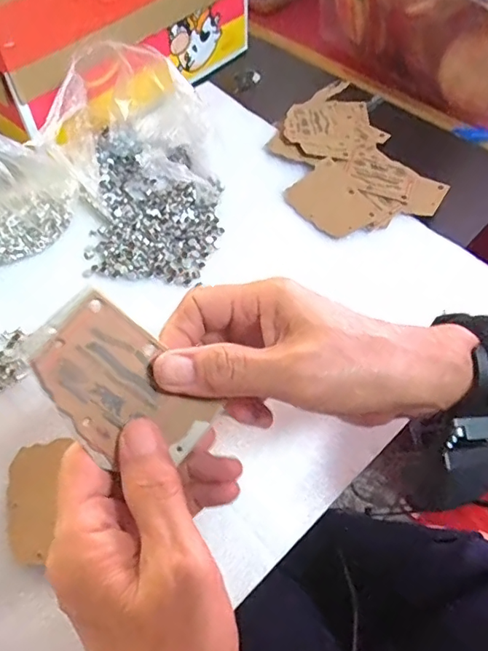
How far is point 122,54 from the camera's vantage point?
1.339ft

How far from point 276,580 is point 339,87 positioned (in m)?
0.49

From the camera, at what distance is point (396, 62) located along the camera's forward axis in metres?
0.62

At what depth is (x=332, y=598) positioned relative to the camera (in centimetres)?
40.9

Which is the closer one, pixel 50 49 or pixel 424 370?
pixel 424 370

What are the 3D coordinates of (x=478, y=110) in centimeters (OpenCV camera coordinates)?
(25.8, -23.7, 56.8)

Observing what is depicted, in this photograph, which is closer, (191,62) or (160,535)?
(160,535)

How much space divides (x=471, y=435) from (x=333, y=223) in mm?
222

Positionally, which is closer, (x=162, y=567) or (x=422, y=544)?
(x=162, y=567)

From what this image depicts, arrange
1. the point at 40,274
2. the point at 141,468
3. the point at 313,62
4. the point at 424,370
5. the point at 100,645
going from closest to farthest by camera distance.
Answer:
the point at 100,645 → the point at 141,468 → the point at 424,370 → the point at 40,274 → the point at 313,62

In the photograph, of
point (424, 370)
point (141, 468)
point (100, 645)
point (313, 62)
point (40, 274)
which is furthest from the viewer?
point (313, 62)

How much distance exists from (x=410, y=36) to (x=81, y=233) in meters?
0.43

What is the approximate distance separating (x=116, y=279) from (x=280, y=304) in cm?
20.1

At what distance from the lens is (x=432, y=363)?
23.5cm

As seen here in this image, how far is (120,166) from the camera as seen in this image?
465 mm

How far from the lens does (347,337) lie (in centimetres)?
23.0

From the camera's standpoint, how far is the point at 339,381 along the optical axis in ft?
0.73

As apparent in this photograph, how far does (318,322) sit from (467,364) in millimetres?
73

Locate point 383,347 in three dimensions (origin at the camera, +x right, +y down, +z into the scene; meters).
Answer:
(0.063, 0.010, 0.231)

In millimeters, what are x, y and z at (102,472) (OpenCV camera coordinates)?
(-58, 60, 212)

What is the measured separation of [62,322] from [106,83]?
0.956 ft

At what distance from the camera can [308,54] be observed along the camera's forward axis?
634 mm

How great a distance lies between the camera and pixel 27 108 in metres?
0.42
